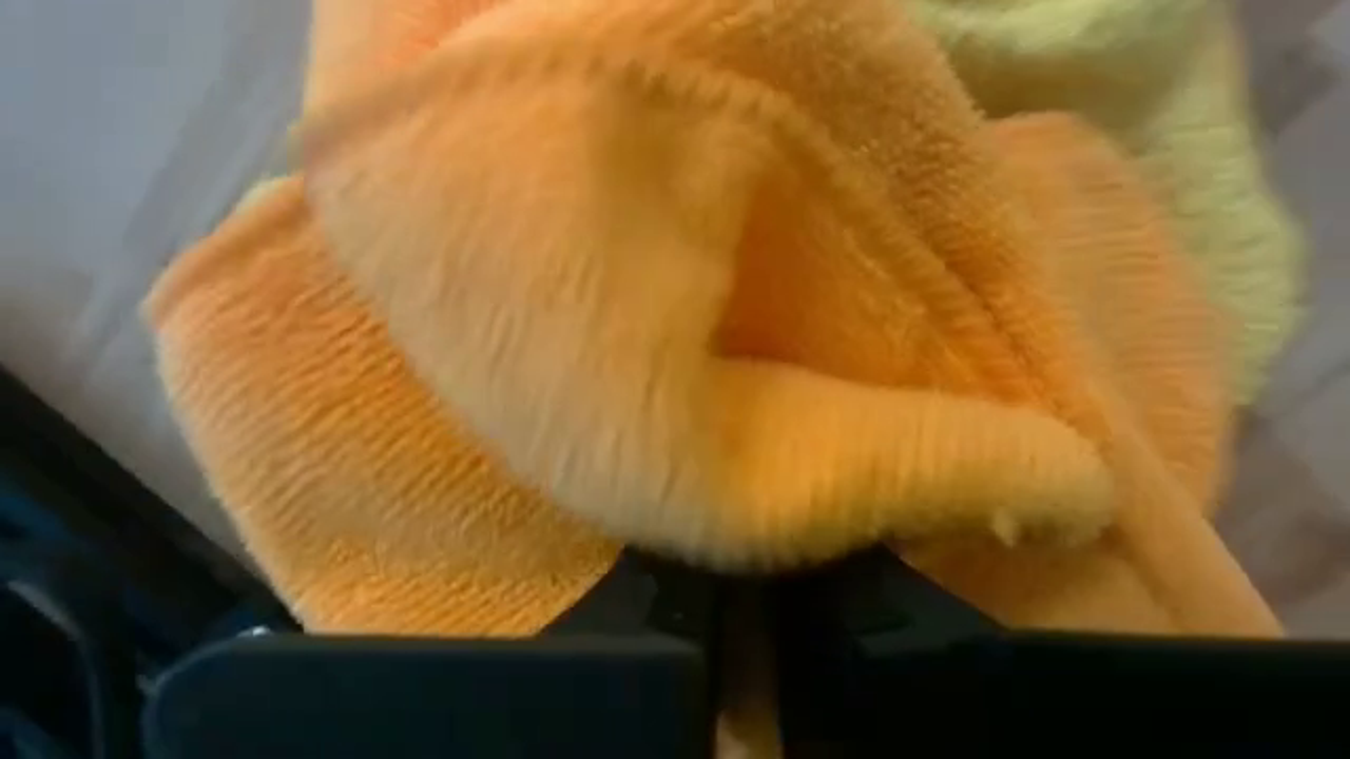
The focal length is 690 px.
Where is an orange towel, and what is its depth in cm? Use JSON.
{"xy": [667, 296], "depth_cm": 8.0}
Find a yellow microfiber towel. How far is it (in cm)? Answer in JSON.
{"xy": [1123, 62], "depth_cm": 10.1}
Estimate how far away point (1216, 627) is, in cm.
9.9
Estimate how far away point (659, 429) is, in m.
0.077
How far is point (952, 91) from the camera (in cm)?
9.1
